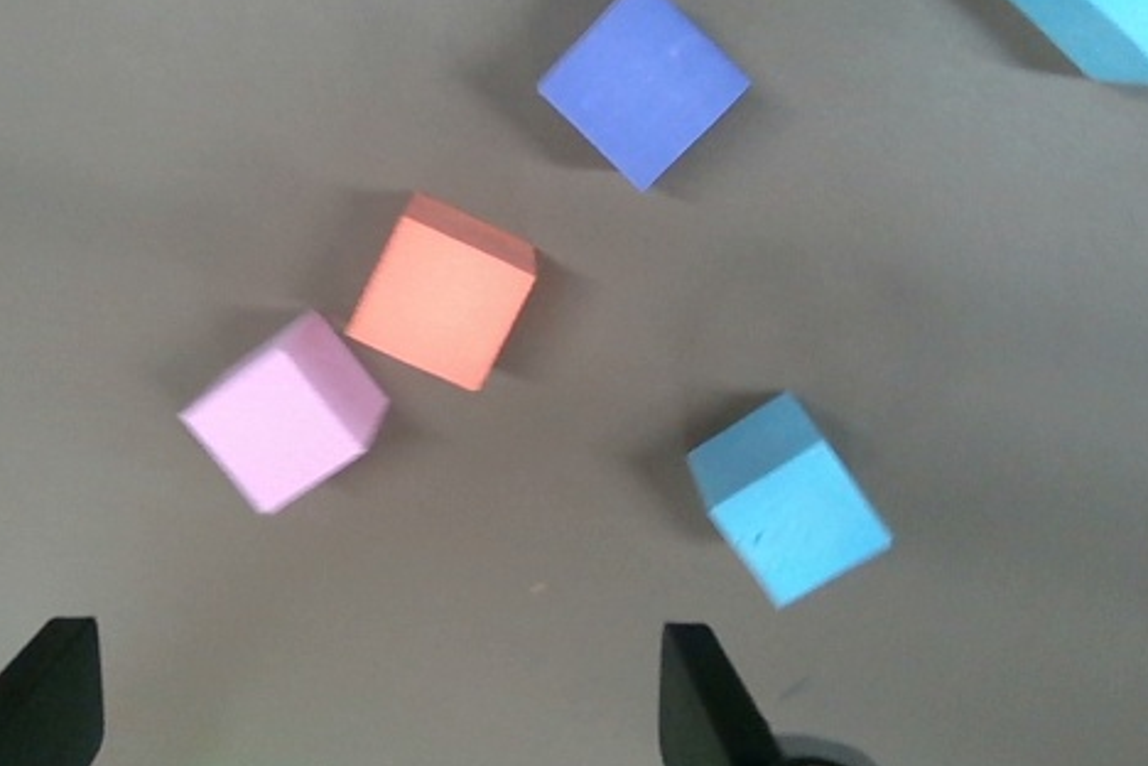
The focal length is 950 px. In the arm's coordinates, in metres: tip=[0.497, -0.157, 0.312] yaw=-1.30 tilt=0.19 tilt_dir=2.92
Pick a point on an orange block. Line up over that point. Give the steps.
Orange block: pixel (445, 293)
Going straight down, the gripper lands at: (467, 309)
Gap right in the picture ≈ -0.010 m
Gap up in the picture ≈ 0.007 m
Picture right, in the arm's axes = (cos(yaw), sin(yaw)) = (cos(-1.30), sin(-1.30)) = (0.267, -0.964)
Picture up, in the arm's axes = (-sin(yaw), cos(yaw)) = (0.964, 0.267)
Move = gap right × picture right + gap up × picture up = -0.010 × (0.267, -0.964) + 0.007 × (0.964, 0.267) = (0.004, 0.012) m
New position = tip + move = (0.497, -0.157) + (0.004, 0.012) = (0.501, -0.145) m
Length of the move = √(0.004² + 0.012²) = 0.013 m
Lined up before the move (within 0.02 m)? 0.013 < 0.02, so yes
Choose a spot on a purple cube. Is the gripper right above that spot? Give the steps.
Purple cube: pixel (641, 84)
Going straight down, the gripper lands at: (467, 309)
Gap right in the picture ≈ 0.070 m
Gap up in the picture ≈ 0.093 m
Picture right, in the arm's axes = (cos(yaw), sin(yaw)) = (cos(-1.30), sin(-1.30)) = (0.267, -0.964)
Picture up, in the arm's axes = (-sin(yaw), cos(yaw)) = (0.964, 0.267)
Move = gap right × picture right + gap up × picture up = 0.070 × (0.267, -0.964) + 0.093 × (0.964, 0.267) = (0.108, -0.043) m
New position = tip + move = (0.497, -0.157) + (0.108, -0.043) = (0.605, -0.200) m
Length of the move = √(0.108² + (-0.043)²) = 0.116 m
Lined up (within 0.02 m)? 0.116 ≥ 0.02, so no
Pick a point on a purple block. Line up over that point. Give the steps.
Purple block: pixel (293, 413)
Going straight down, the gripper lands at: (467, 309)
Gap right in the picture ≈ -0.079 m
Gap up in the picture ≈ -0.049 m
Picture right, in the arm's axes = (cos(yaw), sin(yaw)) = (cos(-1.30), sin(-1.30)) = (0.267, -0.964)
Picture up, in the arm's axes = (-sin(yaw), cos(yaw)) = (0.964, 0.267)
Move = gap right × picture right + gap up × picture up = -0.079 × (0.267, -0.964) + (-0.049) × (0.964, 0.267) = (-0.068, 0.063) m
New position = tip + move = (0.497, -0.157) + (-0.068, 0.063) = (0.429, -0.094) m
Length of the move = √((-0.068)² + 0.063²) = 0.093 m
Lined up before the move (within 0.02 m)? 0.093 ≥ 0.02, so no
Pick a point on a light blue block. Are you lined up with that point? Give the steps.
Light blue block: pixel (783, 499)
Going straight down, the gripper lands at: (467, 309)
Gap right in the picture ≈ 0.139 m
Gap up in the picture ≈ -0.086 m
Picture right, in the arm's axes = (cos(yaw), sin(yaw)) = (cos(-1.30), sin(-1.30)) = (0.267, -0.964)
Picture up, in the arm's axes = (-sin(yaw), cos(yaw)) = (0.964, 0.267)
Move = gap right × picture right + gap up × picture up = 0.139 × (0.267, -0.964) + (-0.086) × (0.964, 0.267) = (-0.046, -0.157) m
New position = tip + move = (0.497, -0.157) + (-0.046, -0.157) = (0.451, -0.314) m
Length of the move = √((-0.046)² + (-0.157)²) = 0.164 m
Lined up (within 0.02 m)? 0.164 ≥ 0.02, so no
